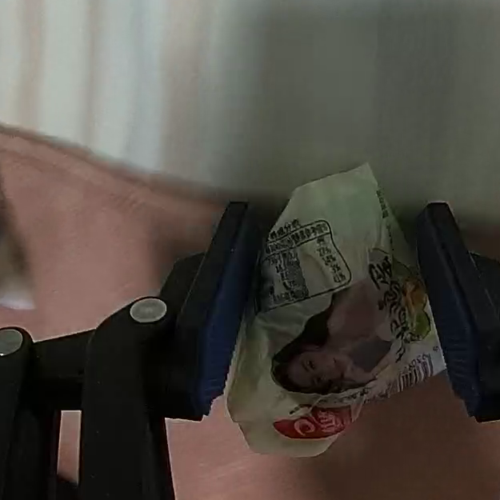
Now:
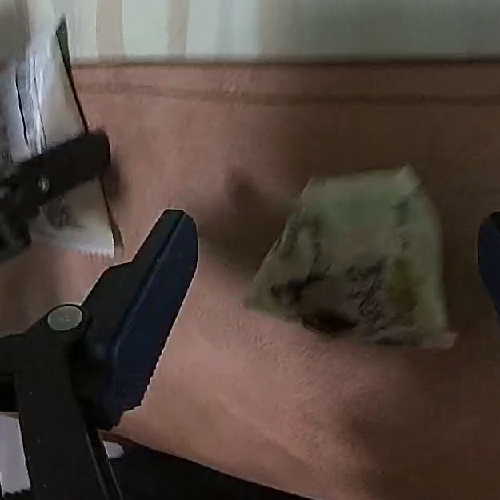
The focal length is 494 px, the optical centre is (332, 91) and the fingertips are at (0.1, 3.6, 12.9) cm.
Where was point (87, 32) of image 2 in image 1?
[7, 99]
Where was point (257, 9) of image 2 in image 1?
[161, 125]
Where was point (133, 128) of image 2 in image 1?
[42, 206]
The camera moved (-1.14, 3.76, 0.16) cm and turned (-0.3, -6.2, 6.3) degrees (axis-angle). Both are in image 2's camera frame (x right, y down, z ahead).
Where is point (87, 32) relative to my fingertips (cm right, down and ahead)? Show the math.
In image 1: (7, 99)
Lens distortion: too large to triangulate
Depth by eye ≈ 16.8 cm
Right of the camera ≈ -9.2 cm
Down from the camera ≈ -2.2 cm
From the fingertips = (right, down, depth) - fingertips = (-9.2, -2.2, 16.8) - (0.1, 3.6, 12.9) = (-9.3, -5.8, 3.9) cm
Between the fingers? no
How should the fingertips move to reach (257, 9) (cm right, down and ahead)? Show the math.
In image 1: (161, 125)
Lens distortion: small
With the camera's turn undone = (161, 125) rotated by (0.3, 6.2, -6.3) degrees = (223, 137)
Disparity in y = 137 - 9 = 128 px
Pixels from centre = 137 - 91 = 46 px
Depth = (focal length × move down - pixels from centre × move ahead) / disparity = (494 × 3.76 - 46 × 0.16) / 128 = (1857.44 - 7.36) / 128 = 1850.08 / 128 = 14.5 cm
Right of the camera = (x - centre x) × depth / focal length = (257 - 332) × 14.5 / 494 = -2.2 cm
Down from the camera = (y - centre y) × depth / focal length = (9 - 91) × 14.5 / 494 = -2.4 cm
From the fingertips = (right, down, depth) - fingertips = (-2.2, -2.4, 14.5) - (0.1, 3.6, 12.9) = (-2.3, -6.0, 1.6) cm
Between the fingers? no
